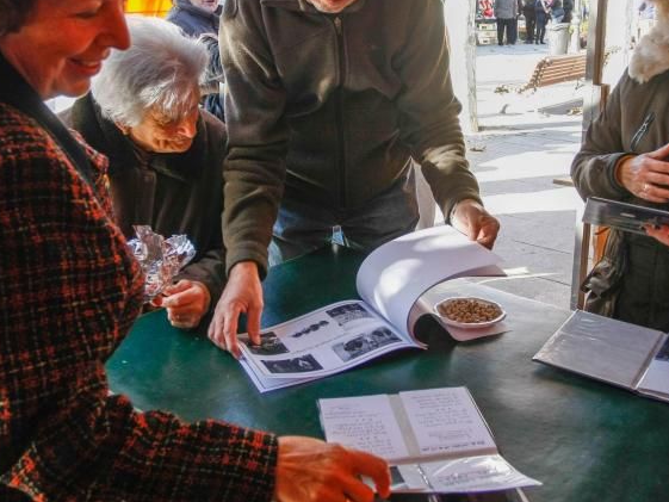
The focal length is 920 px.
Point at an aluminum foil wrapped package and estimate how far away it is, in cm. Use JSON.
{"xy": [160, 258], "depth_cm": 164.6}
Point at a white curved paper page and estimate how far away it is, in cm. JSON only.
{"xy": [419, 268], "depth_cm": 151.1}
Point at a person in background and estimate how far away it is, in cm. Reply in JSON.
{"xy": [335, 94], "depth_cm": 190.9}
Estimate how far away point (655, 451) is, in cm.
122.7
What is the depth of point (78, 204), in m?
0.930
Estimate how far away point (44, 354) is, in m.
0.916
